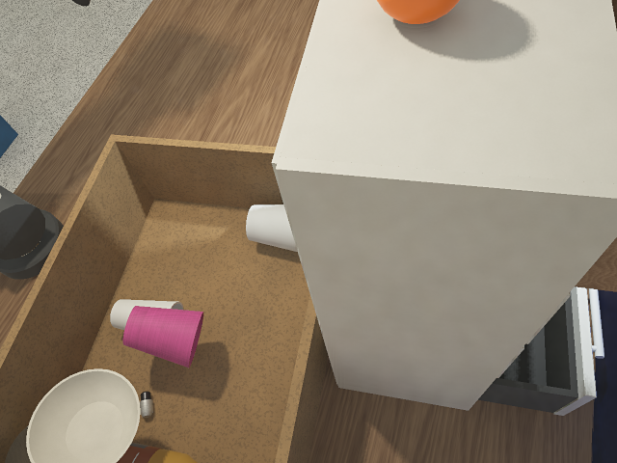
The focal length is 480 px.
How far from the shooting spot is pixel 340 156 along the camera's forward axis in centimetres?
26.8

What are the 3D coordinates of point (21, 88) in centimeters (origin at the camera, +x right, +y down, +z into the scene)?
(-130.4, -65.1, 219.3)

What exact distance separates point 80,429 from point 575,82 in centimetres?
65.1

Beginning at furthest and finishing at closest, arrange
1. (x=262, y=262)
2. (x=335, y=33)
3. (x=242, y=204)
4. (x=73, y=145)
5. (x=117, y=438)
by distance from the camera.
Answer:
(x=73, y=145), (x=242, y=204), (x=262, y=262), (x=117, y=438), (x=335, y=33)

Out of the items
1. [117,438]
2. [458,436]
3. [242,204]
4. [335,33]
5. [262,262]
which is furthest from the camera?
[242,204]

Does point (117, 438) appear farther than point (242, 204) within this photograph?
No

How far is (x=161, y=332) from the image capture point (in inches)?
26.16

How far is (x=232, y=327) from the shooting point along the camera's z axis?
2.567 ft

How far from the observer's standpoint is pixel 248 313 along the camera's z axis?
2.599 ft

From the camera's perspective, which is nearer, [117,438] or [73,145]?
[117,438]

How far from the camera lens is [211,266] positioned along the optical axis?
33.26 inches

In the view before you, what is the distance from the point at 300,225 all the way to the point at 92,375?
17.92 inches

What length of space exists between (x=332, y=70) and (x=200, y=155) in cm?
51.8

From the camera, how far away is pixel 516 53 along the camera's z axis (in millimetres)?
292

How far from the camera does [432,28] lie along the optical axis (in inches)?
12.29

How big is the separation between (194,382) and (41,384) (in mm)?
213

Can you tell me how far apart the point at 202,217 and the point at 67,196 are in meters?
0.301

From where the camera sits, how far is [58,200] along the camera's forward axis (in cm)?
96.9

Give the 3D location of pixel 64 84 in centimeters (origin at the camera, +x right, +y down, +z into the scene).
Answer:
(-110.0, -66.2, 217.1)

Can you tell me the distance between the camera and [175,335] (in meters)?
0.664

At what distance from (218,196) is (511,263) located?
653 millimetres

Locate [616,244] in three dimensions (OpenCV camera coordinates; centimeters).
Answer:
(18.6, 0.8, 29.2)
